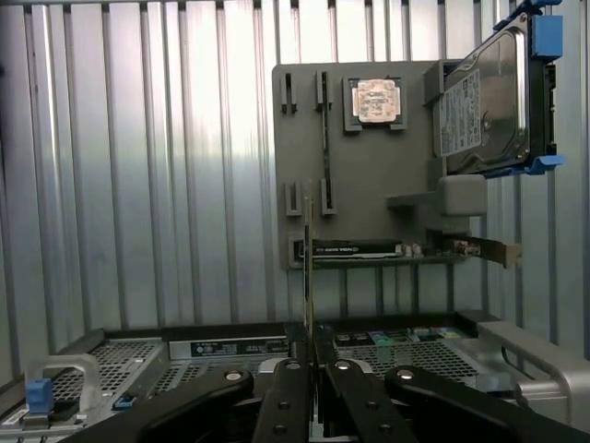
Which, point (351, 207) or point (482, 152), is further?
point (351, 207)

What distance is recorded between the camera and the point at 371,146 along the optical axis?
1.259 feet

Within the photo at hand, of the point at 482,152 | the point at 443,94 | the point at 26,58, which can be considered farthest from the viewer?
the point at 26,58

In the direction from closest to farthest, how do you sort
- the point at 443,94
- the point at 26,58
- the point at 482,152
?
1. the point at 482,152
2. the point at 443,94
3. the point at 26,58

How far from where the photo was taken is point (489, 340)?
328 millimetres

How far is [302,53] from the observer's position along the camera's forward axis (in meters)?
0.39

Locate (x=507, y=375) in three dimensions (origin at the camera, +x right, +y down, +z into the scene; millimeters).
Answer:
(152, 106, 256)

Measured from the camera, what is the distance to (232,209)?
1.278 ft

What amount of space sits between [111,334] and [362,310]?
270 mm

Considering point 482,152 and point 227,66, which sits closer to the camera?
point 482,152

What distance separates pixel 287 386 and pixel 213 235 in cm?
30.8

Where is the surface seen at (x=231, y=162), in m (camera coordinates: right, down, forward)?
(-0.066, -0.067, 0.388)

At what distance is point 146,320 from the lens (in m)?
0.39

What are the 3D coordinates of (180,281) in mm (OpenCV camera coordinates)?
(-122, 60, 389)

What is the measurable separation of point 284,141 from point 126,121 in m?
0.17

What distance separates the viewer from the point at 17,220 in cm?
38.3

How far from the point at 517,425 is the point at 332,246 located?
241mm

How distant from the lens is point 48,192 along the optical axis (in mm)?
383

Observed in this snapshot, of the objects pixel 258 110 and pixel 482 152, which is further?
pixel 258 110

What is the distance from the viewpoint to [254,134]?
38.8cm

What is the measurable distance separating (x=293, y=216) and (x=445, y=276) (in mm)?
182

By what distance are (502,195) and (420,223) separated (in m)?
0.10

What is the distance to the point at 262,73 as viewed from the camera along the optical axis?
0.39m
